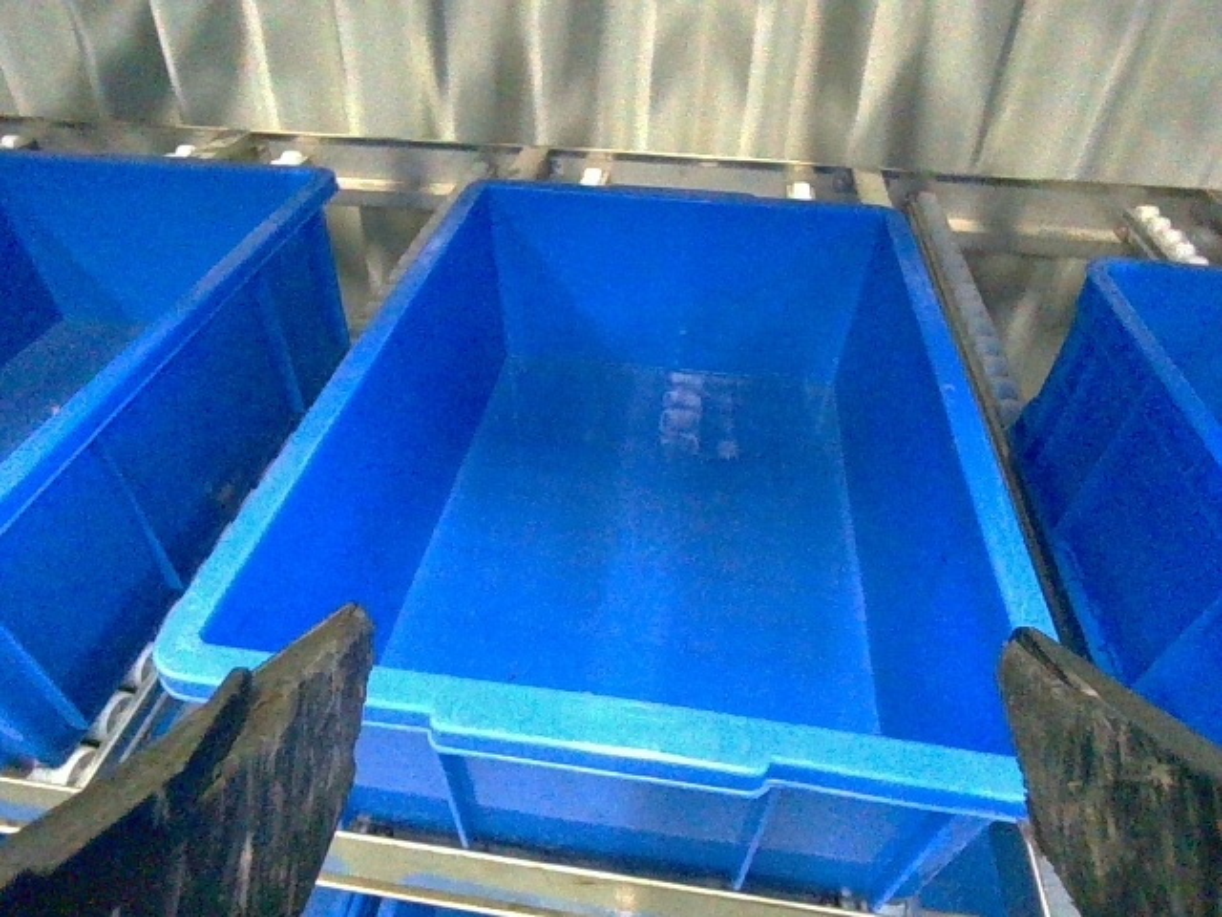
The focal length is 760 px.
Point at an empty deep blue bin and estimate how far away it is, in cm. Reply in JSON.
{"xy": [575, 717], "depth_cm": 26.7}
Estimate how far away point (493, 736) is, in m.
0.263
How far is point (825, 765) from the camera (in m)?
0.255
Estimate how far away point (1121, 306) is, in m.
0.490
